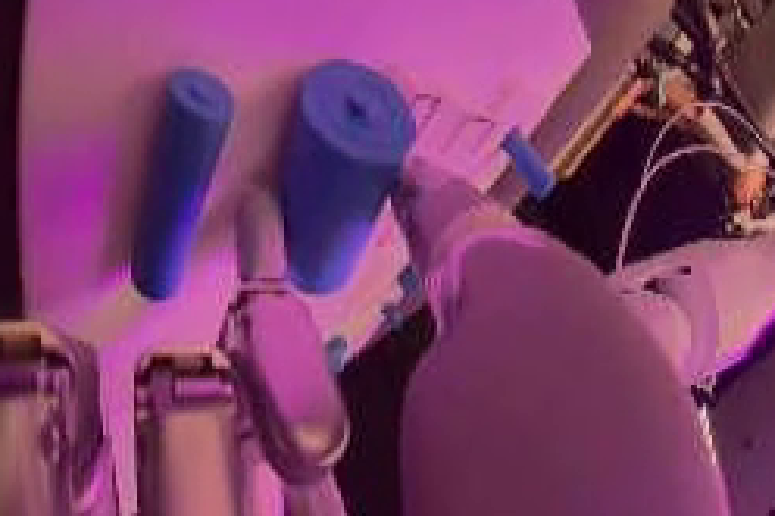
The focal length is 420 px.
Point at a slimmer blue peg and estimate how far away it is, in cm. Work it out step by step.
Pixel: (176, 176)
Edges: (154, 302), (204, 73)
Size in the image = sqrt((204 - 154)^2 + (302 - 73)^2) = 234 px
Real size ≈ 4.9 cm
Distance = focal length * real size / size in the image = 420 * 4.9 / 234 = 8.8 cm
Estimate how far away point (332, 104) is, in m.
0.106
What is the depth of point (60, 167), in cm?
7.2
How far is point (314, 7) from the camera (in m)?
0.093
